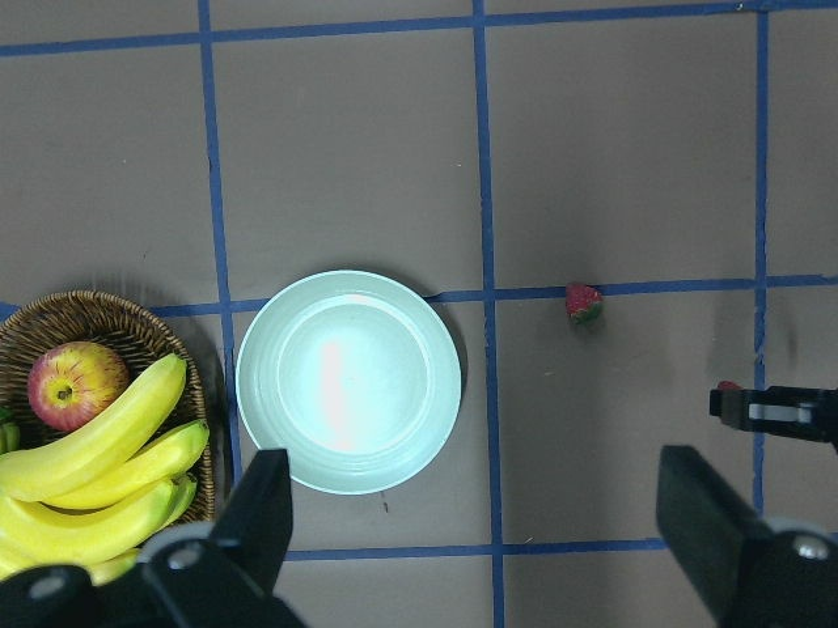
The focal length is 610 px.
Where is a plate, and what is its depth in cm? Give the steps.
Pixel: (347, 373)
Opposite edges: (236, 382), (460, 382)
Size in pixels = 460 - 236 = 224 px
True size ~ 19.6 cm
Distance from the camera = focal length * true size / size in pixels = 610 * 19.6 / 224 = 53.4 cm
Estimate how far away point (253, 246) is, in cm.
54.7
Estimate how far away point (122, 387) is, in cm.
51.3
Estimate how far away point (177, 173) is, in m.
0.542
